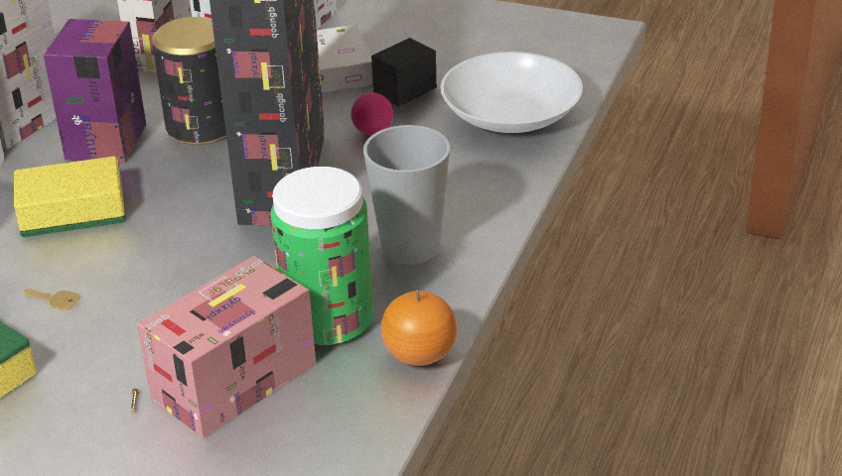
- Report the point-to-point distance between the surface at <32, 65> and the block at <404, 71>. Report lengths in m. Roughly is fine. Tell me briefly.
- Estimated: 0.4 m.
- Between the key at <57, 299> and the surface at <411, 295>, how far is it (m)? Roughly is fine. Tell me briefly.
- approx 0.3 m
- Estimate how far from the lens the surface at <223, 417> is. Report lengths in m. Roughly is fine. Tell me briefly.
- 1.2 m from the camera.
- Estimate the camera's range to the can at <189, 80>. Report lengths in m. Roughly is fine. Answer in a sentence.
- The camera is 1.4 m from the can at <189, 80>.
